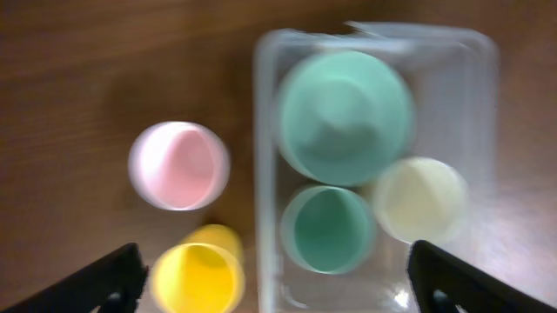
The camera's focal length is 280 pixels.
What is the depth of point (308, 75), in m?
0.266
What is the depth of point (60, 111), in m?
0.324
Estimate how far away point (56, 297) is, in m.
0.060
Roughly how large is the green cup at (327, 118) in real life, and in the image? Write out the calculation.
Actual size ≈ 12.4 cm
Edge pixels: (278, 118), (413, 118)
Apparent size = 413 - 278 = 135 px
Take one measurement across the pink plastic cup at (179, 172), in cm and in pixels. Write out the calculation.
Actual size ≈ 7.7 cm
Edge pixels: (179, 122), (179, 209)
Apparent size = 209 - 122 = 87 px
